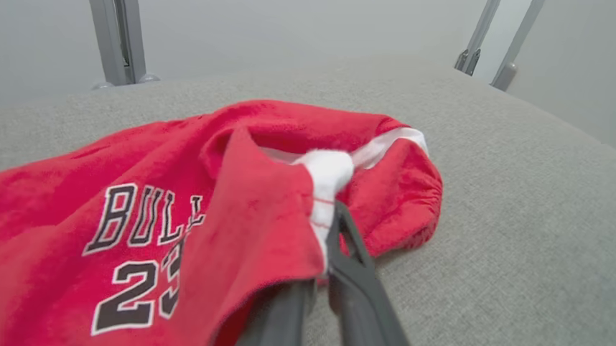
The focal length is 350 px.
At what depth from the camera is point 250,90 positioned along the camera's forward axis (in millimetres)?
366

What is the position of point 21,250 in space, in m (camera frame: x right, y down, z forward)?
(-0.096, 0.026, 0.124)

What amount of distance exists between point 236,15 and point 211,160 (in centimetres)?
55.4

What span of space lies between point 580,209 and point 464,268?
0.505 feet

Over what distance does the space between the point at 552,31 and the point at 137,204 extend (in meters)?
1.053

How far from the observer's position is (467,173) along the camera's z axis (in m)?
0.294

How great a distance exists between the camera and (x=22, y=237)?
0.129 meters

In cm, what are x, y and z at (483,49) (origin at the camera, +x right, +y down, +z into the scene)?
(56.5, -39.8, 111.8)

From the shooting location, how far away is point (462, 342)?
6.85 inches

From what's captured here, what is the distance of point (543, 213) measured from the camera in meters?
0.269

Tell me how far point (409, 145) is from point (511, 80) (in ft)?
3.129

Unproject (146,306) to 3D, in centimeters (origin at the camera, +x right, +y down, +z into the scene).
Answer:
(-5.5, 4.6, 12.7)

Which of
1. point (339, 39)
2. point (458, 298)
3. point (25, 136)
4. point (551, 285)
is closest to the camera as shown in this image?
point (458, 298)

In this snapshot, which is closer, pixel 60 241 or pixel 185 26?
pixel 60 241

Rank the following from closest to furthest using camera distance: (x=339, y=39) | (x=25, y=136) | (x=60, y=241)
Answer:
(x=60, y=241), (x=25, y=136), (x=339, y=39)

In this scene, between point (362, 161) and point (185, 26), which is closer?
point (362, 161)

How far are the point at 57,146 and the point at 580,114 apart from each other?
1.039 metres

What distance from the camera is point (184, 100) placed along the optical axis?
32.6 cm

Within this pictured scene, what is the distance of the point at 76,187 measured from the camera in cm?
16.5

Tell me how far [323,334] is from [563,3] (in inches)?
40.33

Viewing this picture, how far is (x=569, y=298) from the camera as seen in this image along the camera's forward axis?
0.208 metres

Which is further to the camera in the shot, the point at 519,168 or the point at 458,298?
the point at 519,168

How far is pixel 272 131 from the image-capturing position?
18.4 centimetres
